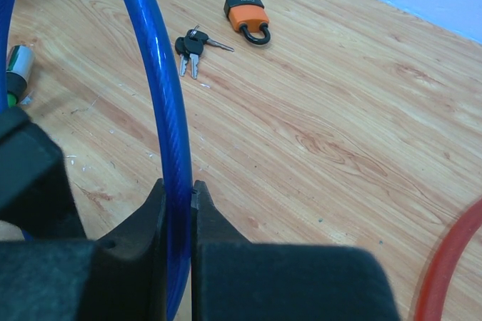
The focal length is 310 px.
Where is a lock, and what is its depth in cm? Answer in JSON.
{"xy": [244, 7], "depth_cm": 35.9}
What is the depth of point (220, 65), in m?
0.323
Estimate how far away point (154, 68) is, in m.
0.110
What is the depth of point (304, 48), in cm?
36.2
